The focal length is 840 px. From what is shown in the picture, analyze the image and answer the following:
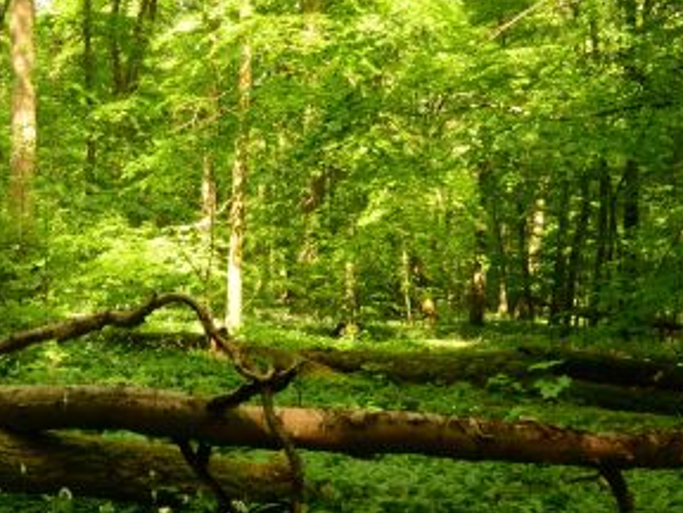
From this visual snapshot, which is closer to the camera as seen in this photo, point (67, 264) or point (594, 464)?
point (594, 464)

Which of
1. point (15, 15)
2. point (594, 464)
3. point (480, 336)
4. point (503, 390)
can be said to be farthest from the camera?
point (480, 336)

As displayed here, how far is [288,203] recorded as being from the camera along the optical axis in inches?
838

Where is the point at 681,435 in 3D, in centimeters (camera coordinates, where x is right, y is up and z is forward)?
(224, -120, 588)

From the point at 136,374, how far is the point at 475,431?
18.5 feet

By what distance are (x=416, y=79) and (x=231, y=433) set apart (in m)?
7.34

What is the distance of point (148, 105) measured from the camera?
13025 millimetres

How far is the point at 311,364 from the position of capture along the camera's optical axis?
37.8 ft

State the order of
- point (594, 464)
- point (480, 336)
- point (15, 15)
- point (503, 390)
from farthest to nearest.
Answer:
1. point (480, 336)
2. point (15, 15)
3. point (503, 390)
4. point (594, 464)

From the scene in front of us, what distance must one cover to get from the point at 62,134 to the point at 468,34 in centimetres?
1204

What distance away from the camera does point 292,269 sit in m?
21.7

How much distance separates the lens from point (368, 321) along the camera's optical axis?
22.6 meters

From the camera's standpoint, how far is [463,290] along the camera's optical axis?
3043 centimetres

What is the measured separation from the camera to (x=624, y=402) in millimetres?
11958

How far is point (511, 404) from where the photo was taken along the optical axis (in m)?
10.5

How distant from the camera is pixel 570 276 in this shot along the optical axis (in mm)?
21357

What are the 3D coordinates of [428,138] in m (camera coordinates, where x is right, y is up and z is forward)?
(1.30, 1.86, 13.60)

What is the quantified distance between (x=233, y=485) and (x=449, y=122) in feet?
31.7

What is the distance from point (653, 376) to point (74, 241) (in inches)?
336

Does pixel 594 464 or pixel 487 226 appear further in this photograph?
pixel 487 226

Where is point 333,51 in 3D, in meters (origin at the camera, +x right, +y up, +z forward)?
(-0.18, 2.88, 11.88)

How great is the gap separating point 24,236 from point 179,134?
294 centimetres

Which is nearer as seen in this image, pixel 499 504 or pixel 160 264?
pixel 499 504
